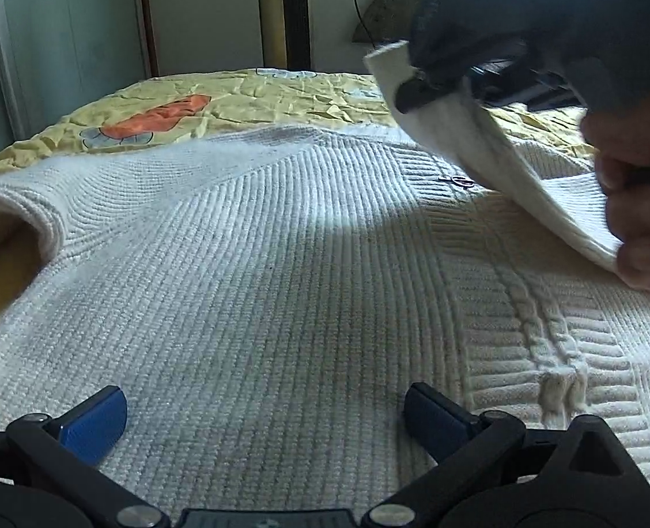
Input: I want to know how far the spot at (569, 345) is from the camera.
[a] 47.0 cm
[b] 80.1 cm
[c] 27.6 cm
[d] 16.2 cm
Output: [d]
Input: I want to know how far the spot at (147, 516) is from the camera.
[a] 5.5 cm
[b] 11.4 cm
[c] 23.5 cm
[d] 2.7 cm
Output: [a]
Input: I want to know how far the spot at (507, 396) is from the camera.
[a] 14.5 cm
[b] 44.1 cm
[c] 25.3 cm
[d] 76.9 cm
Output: [a]
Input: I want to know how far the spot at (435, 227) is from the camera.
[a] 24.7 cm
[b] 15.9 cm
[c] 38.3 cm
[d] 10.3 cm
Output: [a]
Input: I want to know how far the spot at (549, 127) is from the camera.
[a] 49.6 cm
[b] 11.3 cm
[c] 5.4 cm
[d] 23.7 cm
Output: [a]
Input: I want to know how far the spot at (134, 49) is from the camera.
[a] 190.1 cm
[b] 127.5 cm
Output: [b]
